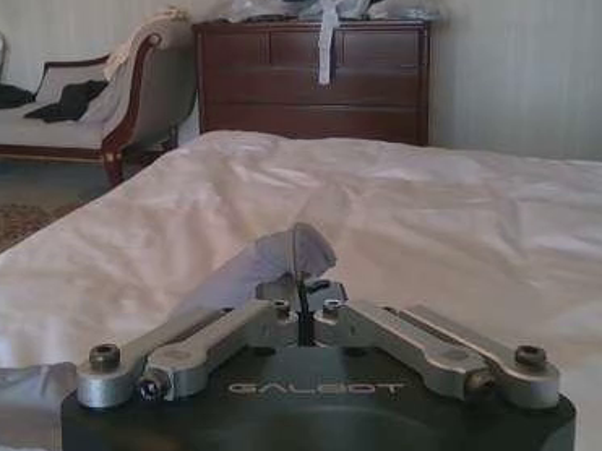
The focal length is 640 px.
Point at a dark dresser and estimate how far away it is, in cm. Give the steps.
Position in the image: (258, 67)
Edge pixels: (198, 83), (427, 83)
Apparent span = 427 - 198 = 229 px
Physical span ~ 114.5 cm
Depth = focal length * physical span / apparent span = 640 * 114.5 / 229 = 320.0 cm
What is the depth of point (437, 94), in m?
3.46
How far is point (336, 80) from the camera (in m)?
3.09
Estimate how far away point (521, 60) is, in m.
3.31
